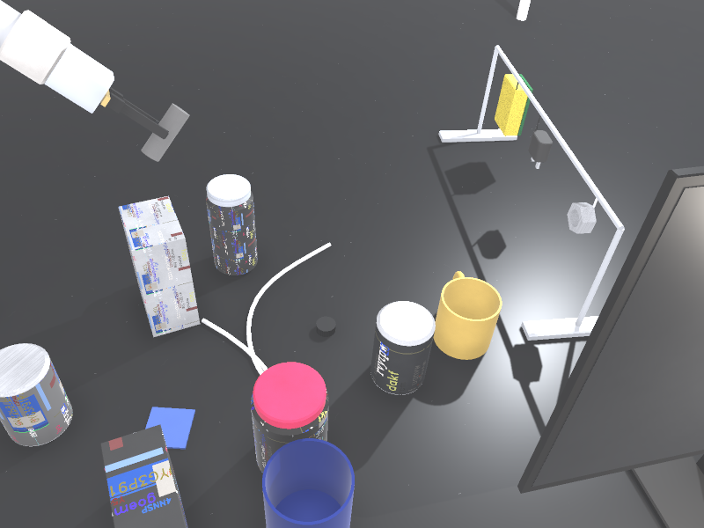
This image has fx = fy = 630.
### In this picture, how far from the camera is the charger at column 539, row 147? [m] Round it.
Approx. 1.01 metres.

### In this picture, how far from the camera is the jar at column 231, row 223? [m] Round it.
Approx. 0.90 metres.

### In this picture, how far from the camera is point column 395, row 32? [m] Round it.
Approx. 1.67 metres.

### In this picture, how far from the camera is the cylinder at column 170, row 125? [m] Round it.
Approx. 0.85 metres.

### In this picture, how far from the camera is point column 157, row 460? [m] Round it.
Approx. 0.63 metres.

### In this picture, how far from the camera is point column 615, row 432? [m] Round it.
Approx. 0.57 metres.

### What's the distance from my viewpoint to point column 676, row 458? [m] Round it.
Approx. 0.65 metres.

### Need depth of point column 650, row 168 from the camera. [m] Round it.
Approx. 1.26 metres.

